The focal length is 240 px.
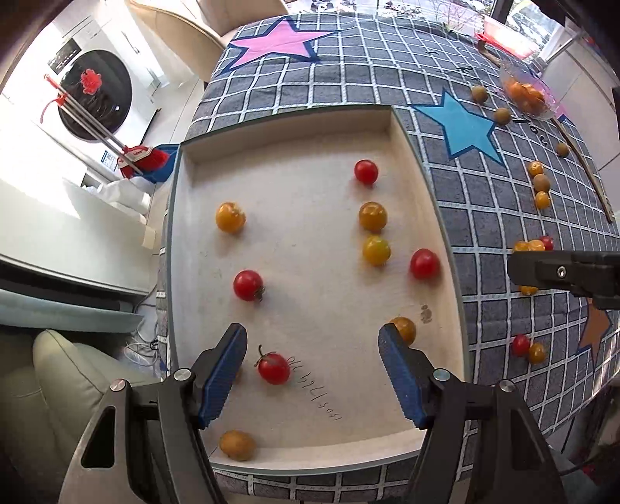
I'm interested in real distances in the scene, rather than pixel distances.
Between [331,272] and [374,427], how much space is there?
0.436 feet

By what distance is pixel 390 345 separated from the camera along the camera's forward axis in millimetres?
94

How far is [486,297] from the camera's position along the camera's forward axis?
172 millimetres

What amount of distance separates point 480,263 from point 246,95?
321mm

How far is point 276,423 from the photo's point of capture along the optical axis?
6.30 inches

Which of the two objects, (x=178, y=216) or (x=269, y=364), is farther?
(x=178, y=216)

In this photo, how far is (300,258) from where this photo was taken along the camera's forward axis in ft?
0.618

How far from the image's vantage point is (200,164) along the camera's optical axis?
219 millimetres

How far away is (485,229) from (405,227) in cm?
8.7

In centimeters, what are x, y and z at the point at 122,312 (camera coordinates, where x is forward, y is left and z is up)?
(64.6, 67.9, -17.3)

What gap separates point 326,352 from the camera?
0.560 feet

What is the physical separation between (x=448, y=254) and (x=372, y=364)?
0.326 feet

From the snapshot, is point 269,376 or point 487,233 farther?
point 487,233

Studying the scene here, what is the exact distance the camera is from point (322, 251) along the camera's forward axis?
0.618 ft

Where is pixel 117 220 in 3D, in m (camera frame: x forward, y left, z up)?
(0.615, 0.675, 0.150)

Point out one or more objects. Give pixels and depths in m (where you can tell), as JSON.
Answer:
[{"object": "sofa", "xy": [58, 380]}, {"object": "pale wooden tray", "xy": [405, 174], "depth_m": 0.196}, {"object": "brown fruit", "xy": [236, 445], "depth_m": 0.138}, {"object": "stem", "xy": [261, 354], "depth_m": 0.173}, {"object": "wooden stick", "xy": [593, 182]}]

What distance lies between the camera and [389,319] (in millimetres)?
173

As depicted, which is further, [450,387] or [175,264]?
[175,264]
